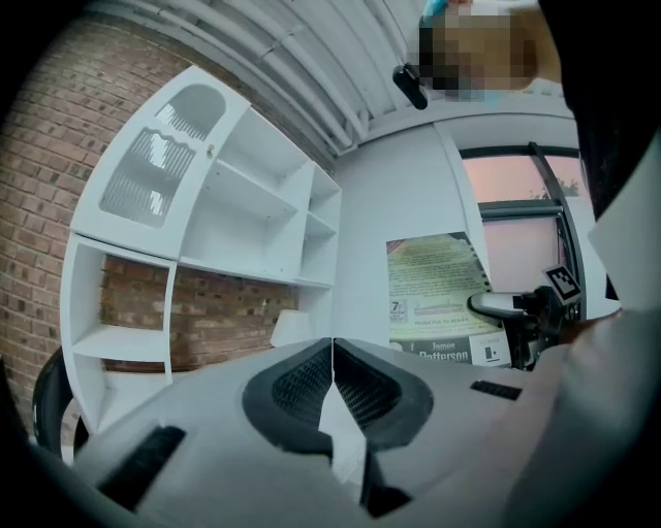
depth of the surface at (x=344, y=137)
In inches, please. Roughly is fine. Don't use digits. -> Forty-six inches
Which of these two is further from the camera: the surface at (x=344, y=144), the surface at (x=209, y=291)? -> The surface at (x=344, y=144)
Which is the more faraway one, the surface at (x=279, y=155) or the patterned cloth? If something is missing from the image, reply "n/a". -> n/a
